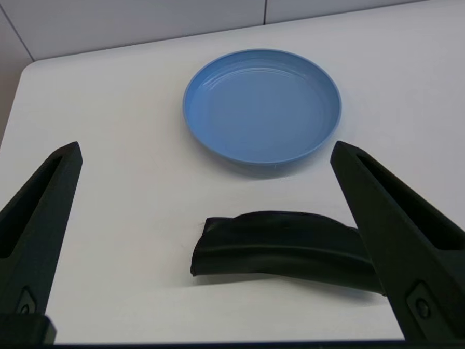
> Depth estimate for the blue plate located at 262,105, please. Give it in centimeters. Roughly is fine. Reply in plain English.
From the lens, the blue plate located at 262,105 is about 45 centimeters away.
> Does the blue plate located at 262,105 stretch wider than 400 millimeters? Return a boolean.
false
